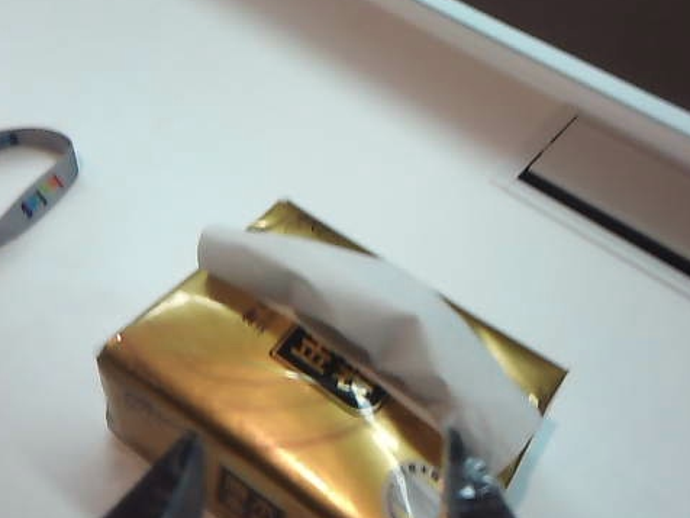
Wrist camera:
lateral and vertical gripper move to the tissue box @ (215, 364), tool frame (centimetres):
left: 5.0, down: 8.2
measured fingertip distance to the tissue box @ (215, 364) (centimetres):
13.3
